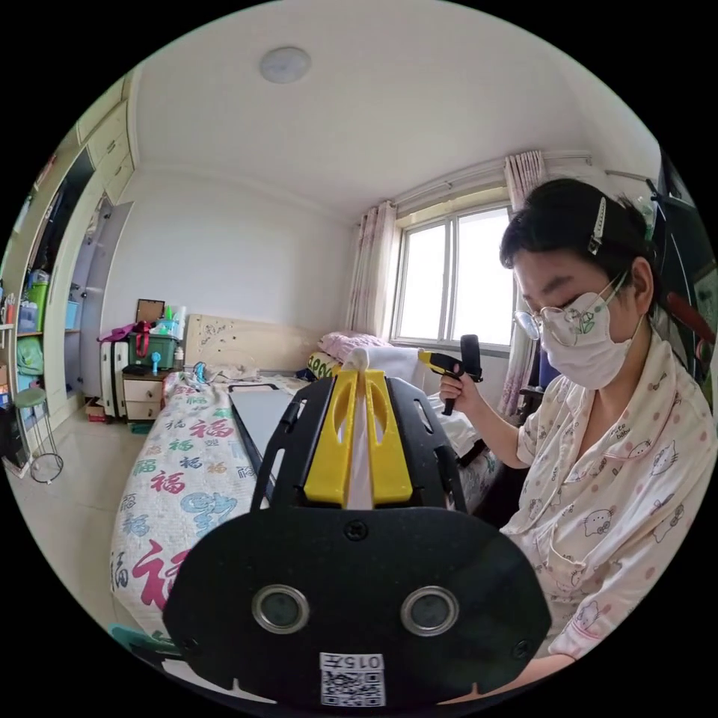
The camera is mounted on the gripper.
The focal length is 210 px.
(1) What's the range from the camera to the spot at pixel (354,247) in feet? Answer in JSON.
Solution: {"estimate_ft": 13.1}
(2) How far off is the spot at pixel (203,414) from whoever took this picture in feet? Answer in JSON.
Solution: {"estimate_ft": 4.6}
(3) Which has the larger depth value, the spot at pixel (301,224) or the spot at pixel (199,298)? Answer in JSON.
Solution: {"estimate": "spot at pixel (301,224)"}
